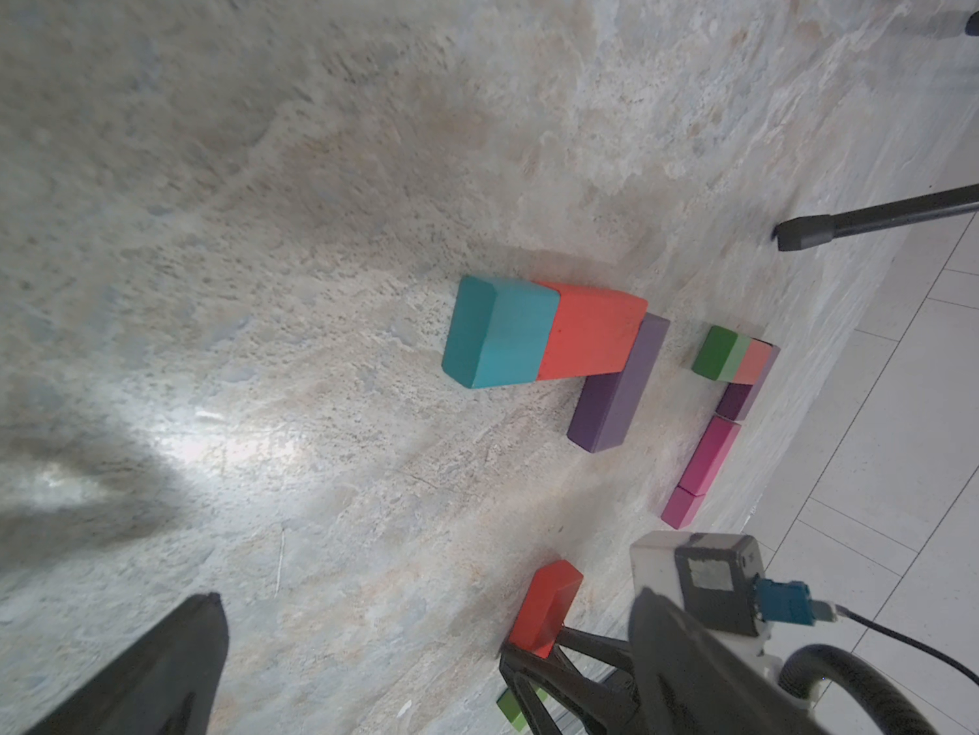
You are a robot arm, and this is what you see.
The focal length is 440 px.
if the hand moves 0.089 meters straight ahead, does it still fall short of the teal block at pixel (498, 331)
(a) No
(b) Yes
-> (a)
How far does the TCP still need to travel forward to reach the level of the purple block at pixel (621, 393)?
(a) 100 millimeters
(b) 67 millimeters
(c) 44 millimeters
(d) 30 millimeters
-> (a)
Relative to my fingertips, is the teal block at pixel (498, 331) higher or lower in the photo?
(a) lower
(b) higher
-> (b)
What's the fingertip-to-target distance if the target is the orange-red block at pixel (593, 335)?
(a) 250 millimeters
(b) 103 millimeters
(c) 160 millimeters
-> (b)
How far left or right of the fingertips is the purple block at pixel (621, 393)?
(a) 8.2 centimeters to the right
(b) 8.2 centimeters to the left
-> (a)
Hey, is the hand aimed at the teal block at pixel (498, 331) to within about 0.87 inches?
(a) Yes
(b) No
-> (b)
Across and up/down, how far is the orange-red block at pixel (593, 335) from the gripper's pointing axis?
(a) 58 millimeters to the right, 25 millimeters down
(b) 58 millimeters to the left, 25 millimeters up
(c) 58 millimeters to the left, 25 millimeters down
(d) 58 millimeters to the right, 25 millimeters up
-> (d)
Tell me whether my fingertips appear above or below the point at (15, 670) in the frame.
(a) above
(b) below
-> (a)
